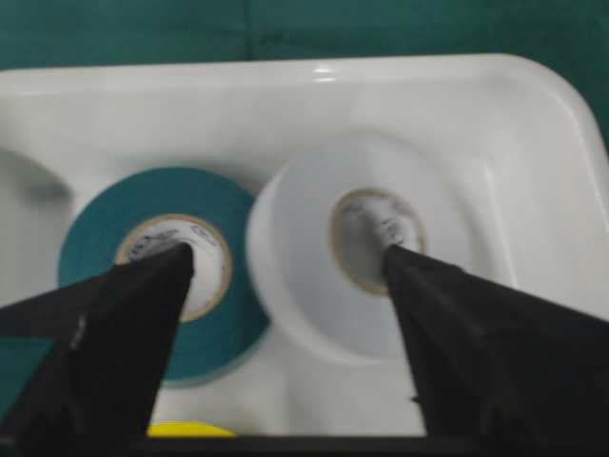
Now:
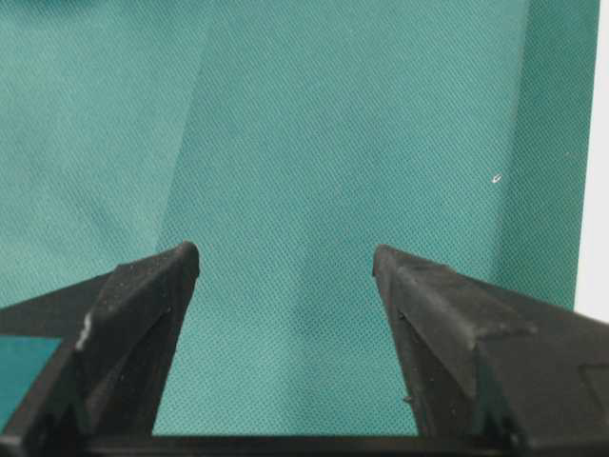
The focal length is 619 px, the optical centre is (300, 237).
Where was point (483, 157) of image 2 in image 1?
out of view
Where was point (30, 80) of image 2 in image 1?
out of view
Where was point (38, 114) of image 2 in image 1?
out of view
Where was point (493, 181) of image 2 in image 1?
out of view
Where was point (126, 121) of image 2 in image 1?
out of view
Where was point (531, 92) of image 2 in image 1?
out of view
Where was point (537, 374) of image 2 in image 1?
on the gripper
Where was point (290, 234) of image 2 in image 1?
out of view
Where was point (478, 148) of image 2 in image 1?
out of view
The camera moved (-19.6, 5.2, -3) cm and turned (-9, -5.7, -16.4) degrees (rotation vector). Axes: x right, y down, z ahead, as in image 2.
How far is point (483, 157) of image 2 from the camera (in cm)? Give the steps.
Match in image 1: out of view, so can't triangulate
Depth by eye ≈ 23.6 cm
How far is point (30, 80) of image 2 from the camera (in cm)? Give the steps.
Match in image 1: out of view, so can't triangulate
Depth by eye ≈ 22.9 cm
